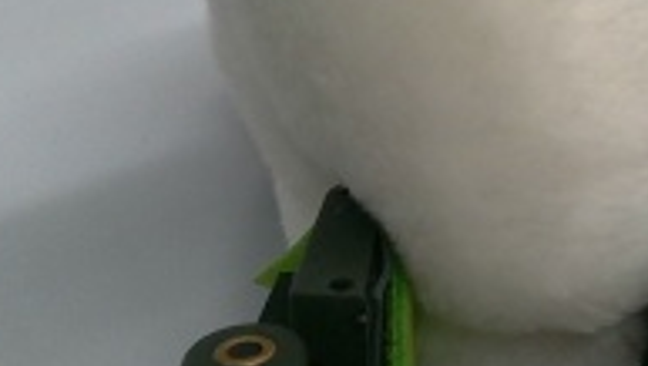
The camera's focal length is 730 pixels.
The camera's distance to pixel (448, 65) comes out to 0.07 m.
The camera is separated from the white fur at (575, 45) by 0.08 m.
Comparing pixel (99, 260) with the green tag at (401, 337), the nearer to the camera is the green tag at (401, 337).
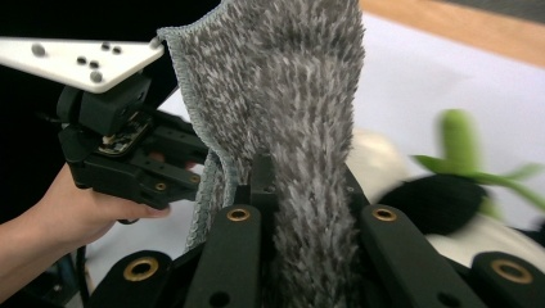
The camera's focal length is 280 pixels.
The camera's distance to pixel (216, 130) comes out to 0.13 m.
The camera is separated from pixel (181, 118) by 0.23 m.
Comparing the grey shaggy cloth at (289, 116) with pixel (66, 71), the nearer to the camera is the grey shaggy cloth at (289, 116).
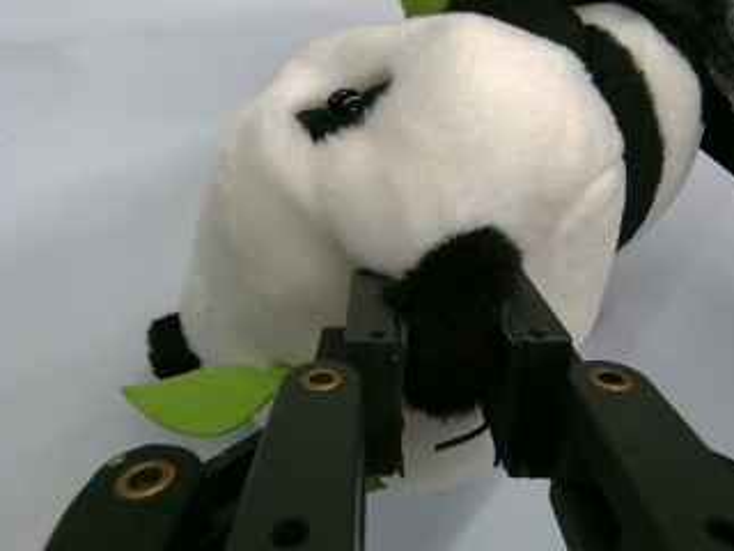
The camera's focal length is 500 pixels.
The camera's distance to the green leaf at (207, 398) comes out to 0.13 m.
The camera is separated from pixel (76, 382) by 0.17 m.
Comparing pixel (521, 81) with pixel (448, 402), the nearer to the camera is pixel (448, 402).
